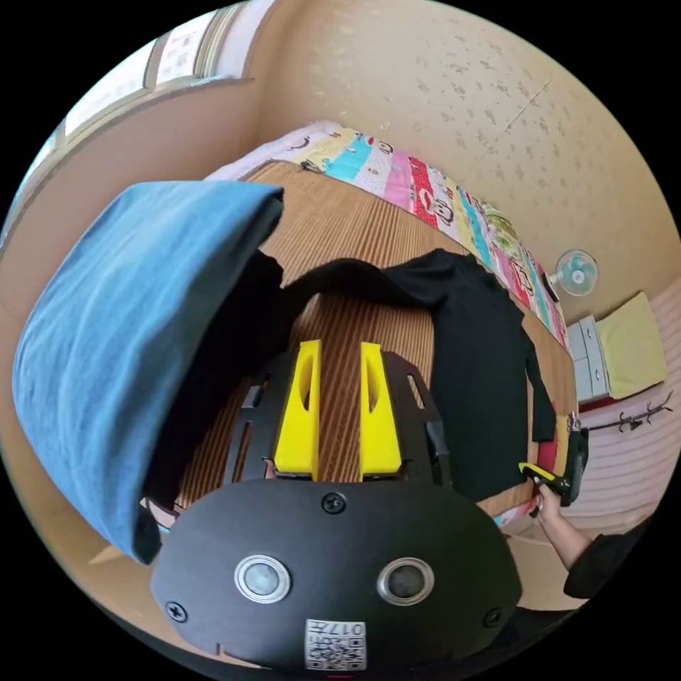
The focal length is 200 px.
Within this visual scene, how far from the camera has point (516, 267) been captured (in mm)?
872

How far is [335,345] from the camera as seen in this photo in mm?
358

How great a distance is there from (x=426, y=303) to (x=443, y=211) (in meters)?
0.620

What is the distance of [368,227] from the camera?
489 mm

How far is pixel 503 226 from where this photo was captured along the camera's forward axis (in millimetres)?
872

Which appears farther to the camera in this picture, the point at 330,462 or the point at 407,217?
the point at 407,217

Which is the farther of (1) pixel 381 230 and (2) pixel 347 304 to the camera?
(1) pixel 381 230

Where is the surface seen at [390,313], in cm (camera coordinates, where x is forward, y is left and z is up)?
(41.6, -10.0, 7.2)

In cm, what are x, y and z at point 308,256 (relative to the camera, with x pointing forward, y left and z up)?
(40.2, 7.5, 19.6)

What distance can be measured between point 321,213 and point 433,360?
1.505 feet

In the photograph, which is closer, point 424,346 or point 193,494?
point 193,494

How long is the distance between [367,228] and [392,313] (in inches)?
10.28

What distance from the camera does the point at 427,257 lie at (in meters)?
0.506

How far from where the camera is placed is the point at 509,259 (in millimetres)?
868

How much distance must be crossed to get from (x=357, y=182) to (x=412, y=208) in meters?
0.223

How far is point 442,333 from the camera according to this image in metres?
0.436

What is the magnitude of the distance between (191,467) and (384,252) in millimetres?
605

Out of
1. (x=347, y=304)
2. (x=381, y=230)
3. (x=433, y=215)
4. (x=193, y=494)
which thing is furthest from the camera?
(x=433, y=215)

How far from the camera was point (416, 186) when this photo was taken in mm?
712

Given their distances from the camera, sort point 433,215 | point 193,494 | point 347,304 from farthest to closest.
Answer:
1. point 433,215
2. point 347,304
3. point 193,494

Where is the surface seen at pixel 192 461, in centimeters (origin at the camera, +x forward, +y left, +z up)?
(22.8, 23.6, -17.7)

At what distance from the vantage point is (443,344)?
1.403 ft

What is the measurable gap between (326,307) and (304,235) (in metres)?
0.196
